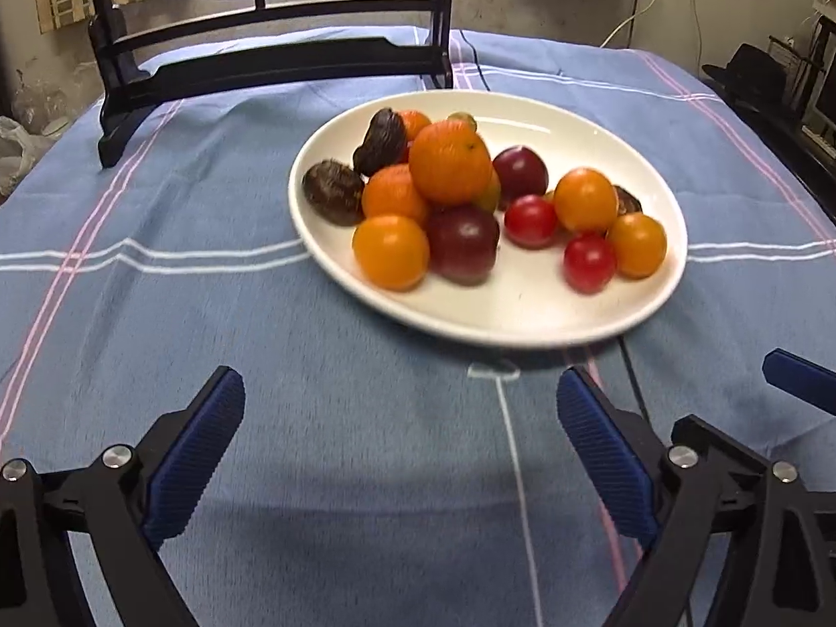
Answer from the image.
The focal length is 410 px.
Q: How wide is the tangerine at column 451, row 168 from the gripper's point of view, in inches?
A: 1.5 inches.
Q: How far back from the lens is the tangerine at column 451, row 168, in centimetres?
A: 19.2 centimetres.
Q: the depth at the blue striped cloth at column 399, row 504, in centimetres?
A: 14.5 centimetres.
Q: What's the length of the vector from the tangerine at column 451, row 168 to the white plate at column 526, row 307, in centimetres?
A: 8.1 centimetres.
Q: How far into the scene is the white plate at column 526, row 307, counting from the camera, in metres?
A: 0.207 metres.
